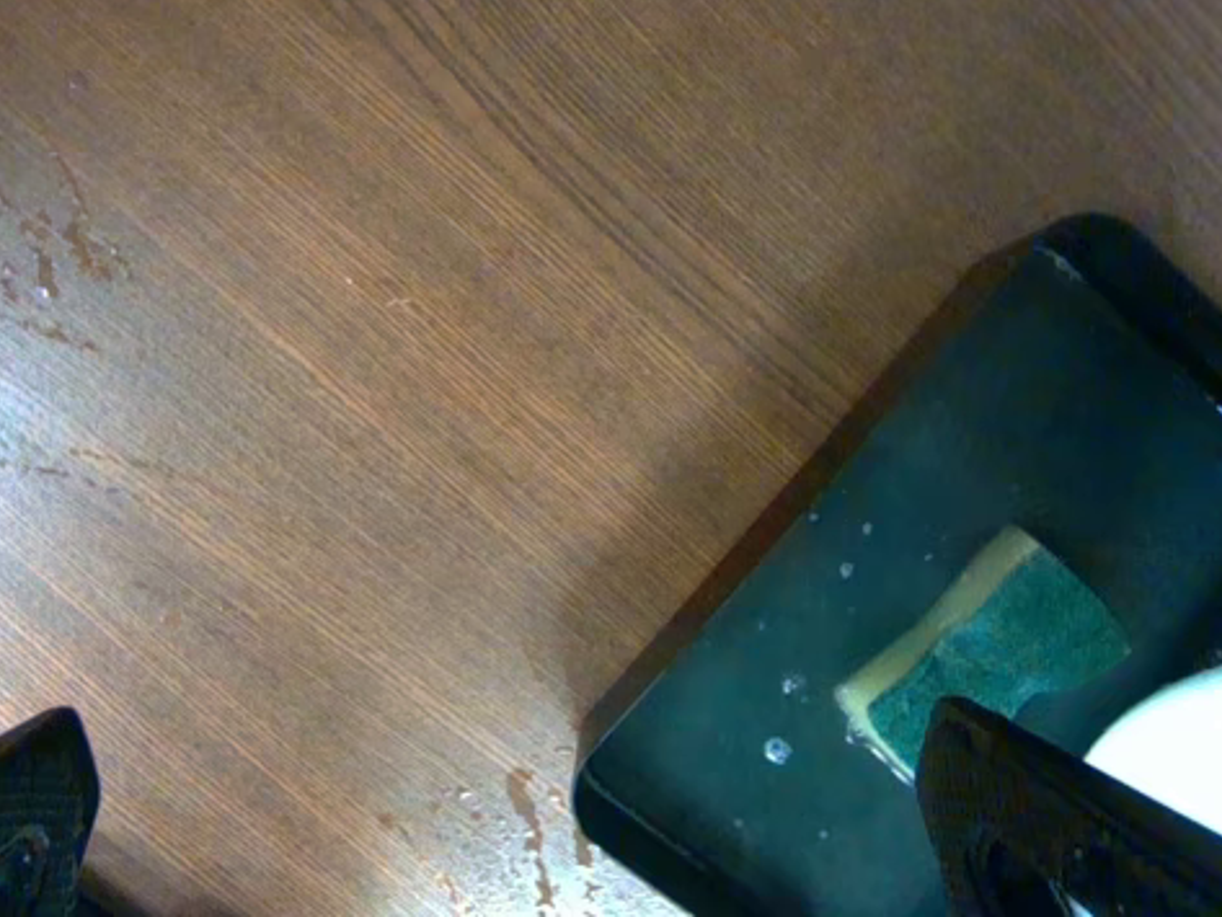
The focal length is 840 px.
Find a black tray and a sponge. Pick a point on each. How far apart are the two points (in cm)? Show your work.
Black tray: at (1083, 414), depth ~ 31.2 cm
Sponge: at (1019, 634), depth ~ 29.8 cm
Offset in the image plane ~ 8.6 cm
Depth offset = 31.2 - 29.8 = 1.4 cm
Straight-line distance = sqrt(offset in the image plane**2 + depth offset**2) = sqrt(8.6**2 + 1.4**2) = 8.7 cm
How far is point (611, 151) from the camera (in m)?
0.30
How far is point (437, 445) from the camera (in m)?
0.31
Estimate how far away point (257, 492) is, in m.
0.31
